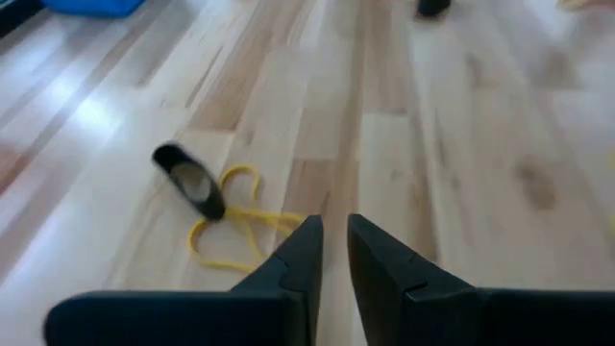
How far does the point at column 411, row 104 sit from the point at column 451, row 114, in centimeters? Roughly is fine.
3 centimeters
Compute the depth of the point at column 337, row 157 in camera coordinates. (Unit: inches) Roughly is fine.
8 inches
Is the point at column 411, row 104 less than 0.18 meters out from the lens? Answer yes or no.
no
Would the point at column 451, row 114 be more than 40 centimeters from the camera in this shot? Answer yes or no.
no
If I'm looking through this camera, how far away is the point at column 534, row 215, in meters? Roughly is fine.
0.18 meters
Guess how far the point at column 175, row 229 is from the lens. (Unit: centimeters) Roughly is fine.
18 centimeters
